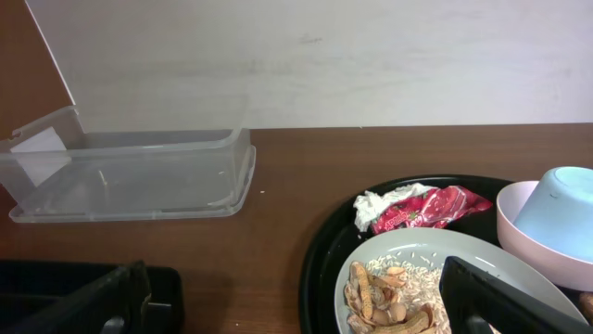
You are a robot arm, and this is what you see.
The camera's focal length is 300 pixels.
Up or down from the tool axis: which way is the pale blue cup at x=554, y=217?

down

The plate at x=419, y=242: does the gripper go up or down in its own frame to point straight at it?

down

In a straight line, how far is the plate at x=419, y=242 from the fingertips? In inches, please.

10.1 in

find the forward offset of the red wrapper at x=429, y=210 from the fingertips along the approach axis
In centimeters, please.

21.3 cm

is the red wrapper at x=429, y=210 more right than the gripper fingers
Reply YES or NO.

YES

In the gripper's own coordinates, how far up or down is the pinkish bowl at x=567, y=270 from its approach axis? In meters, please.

down: 0.114 m

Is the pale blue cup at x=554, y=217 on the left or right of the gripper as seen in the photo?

right

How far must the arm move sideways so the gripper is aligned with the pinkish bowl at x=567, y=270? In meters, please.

right: 0.226 m

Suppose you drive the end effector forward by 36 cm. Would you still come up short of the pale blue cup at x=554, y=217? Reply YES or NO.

NO

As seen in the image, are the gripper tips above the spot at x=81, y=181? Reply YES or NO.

NO

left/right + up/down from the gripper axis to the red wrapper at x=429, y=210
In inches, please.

right: 5.9 in; down: 4.7 in

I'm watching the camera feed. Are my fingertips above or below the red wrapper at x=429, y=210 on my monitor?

below

